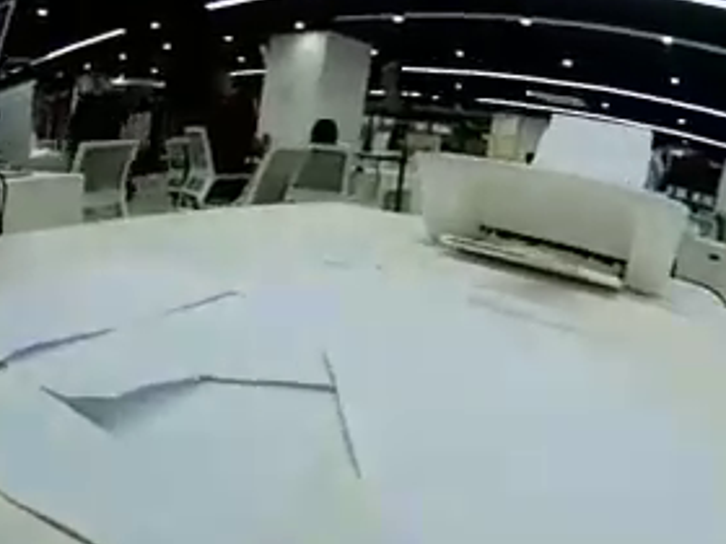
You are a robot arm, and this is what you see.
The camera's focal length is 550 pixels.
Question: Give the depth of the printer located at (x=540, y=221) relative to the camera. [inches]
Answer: 32 inches

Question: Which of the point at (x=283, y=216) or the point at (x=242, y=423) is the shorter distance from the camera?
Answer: the point at (x=242, y=423)

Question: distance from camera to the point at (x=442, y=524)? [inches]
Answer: 7 inches

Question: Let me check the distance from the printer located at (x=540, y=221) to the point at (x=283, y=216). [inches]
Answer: 18 inches

